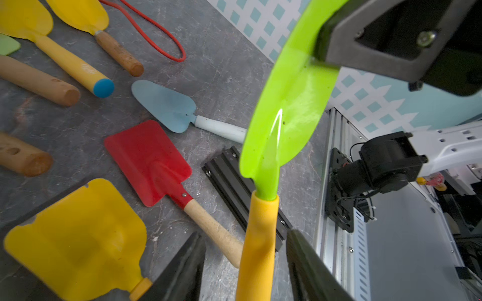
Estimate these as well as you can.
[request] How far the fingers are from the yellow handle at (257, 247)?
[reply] About 0.009 m.
